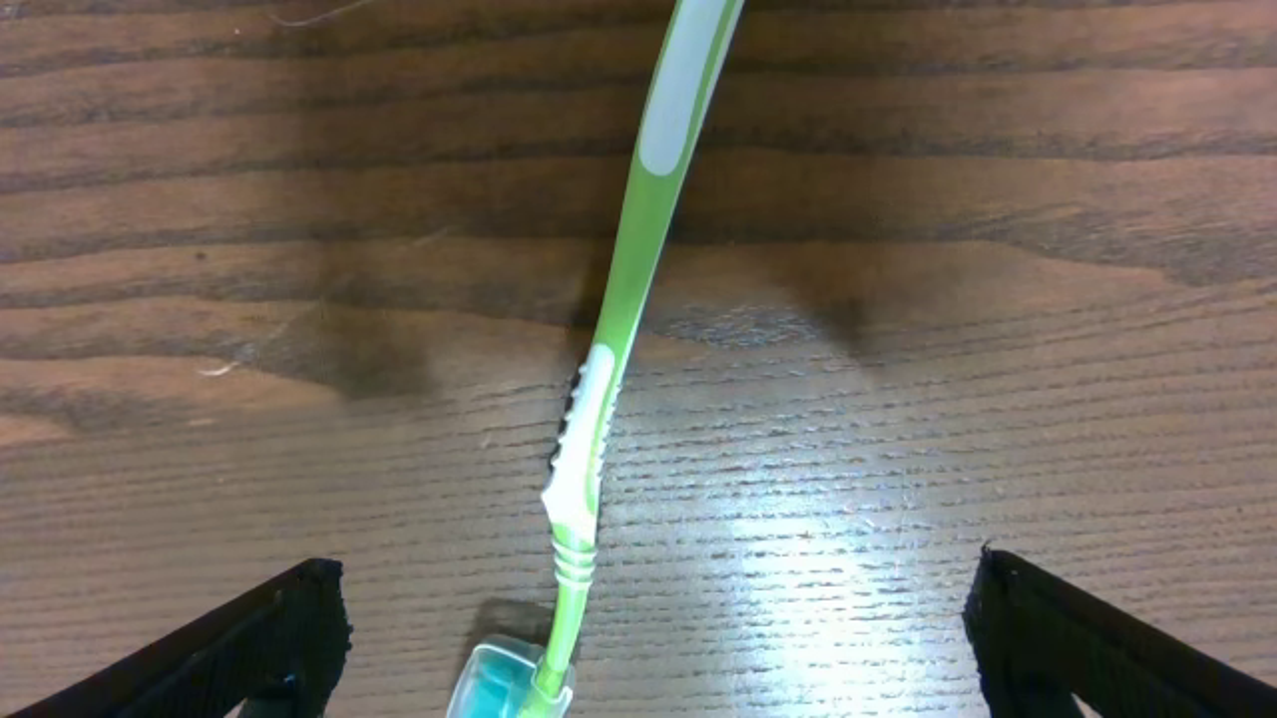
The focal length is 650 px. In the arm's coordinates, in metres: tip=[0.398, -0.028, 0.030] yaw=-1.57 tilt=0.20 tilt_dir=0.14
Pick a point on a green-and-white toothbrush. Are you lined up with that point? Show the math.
Green-and-white toothbrush: at (573, 497)
Where the gripper would land: (645, 476)
Offset right in the image: about -0.013 m
Offset up in the image: about 0.001 m
Image right, in the arm's axes = (cos(yaw), sin(yaw)) = (cos(-1.57), sin(-1.57)) = (0.001, -1.000)
Image up, in the arm's axes = (-sin(yaw), cos(yaw)) = (1.000, 0.001)
Move = offset right * image right + offset up * image up = -0.013 * (0.001, -1.000) + 0.001 * (1.000, 0.001) = (0.001, 0.013) m
Target = tip + move = (0.398, -0.028) + (0.001, 0.013) = (0.399, -0.015) m
Distance to move = sqrt(0.001^2 + 0.013^2) = 0.013 m
Lined up (within 0.02 m)? 0.013 < 0.02, so yes
